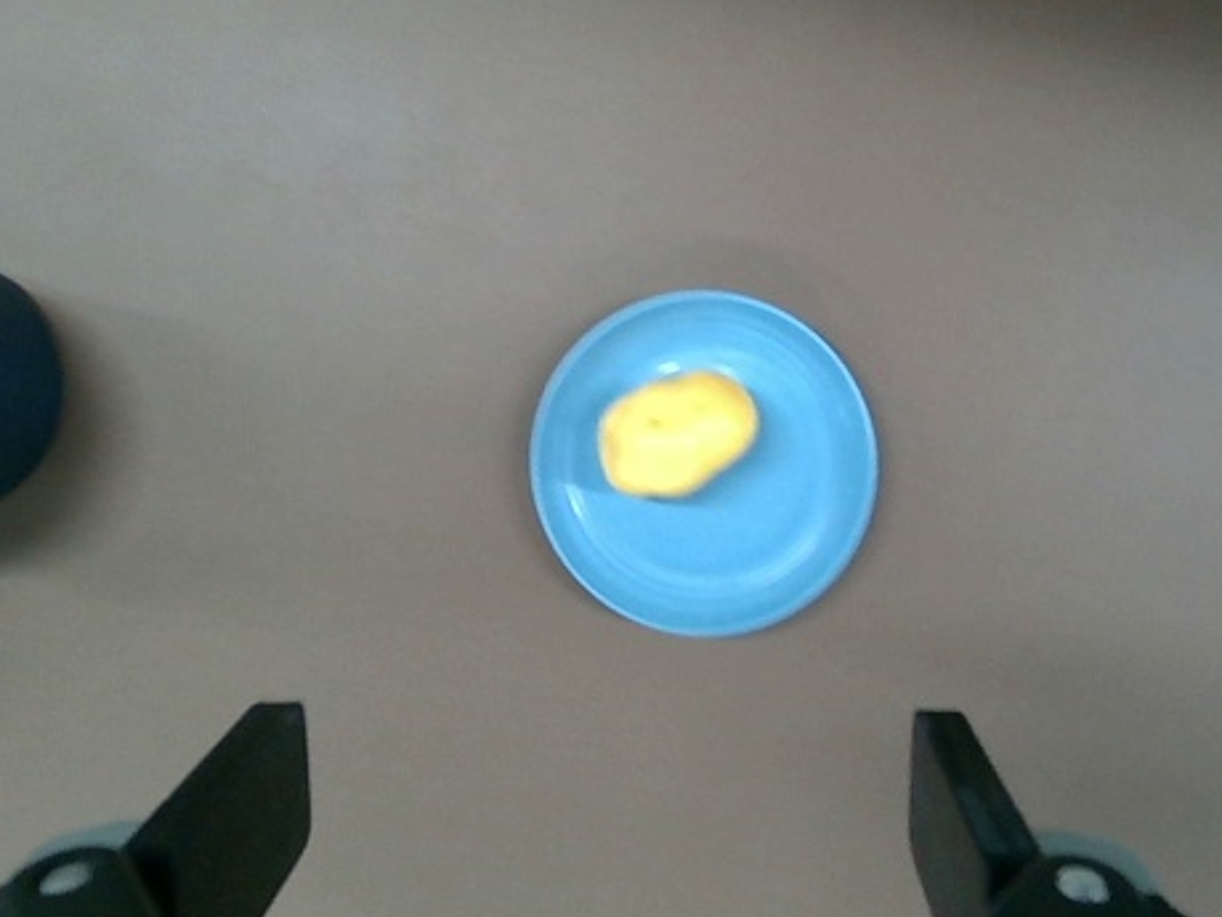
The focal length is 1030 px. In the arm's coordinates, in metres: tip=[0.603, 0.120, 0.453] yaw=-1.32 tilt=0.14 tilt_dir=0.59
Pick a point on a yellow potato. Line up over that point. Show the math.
Yellow potato: pixel (676, 431)
Spot straight below the gripper: (695, 476)
Offset right in the image ≈ -0.010 m
Offset up in the image ≈ 0.024 m
Image right, in the arm's axes = (cos(yaw), sin(yaw)) = (cos(-1.32), sin(-1.32)) = (0.248, -0.969)
Image up, in the arm's axes = (-sin(yaw), cos(yaw)) = (0.969, 0.248)
Move = offset right · image right + offset up · image up = -0.010 · (0.248, -0.969) + 0.024 · (0.969, 0.248) = (0.021, 0.016) m
Target = tip + move = (0.603, 0.120) + (0.021, 0.016) = (0.624, 0.136) m
Distance to move = √(0.021² + 0.016²) = 0.026 m
Lined up before moving (within 0.02 m)? 0.026 ≥ 0.02, so no
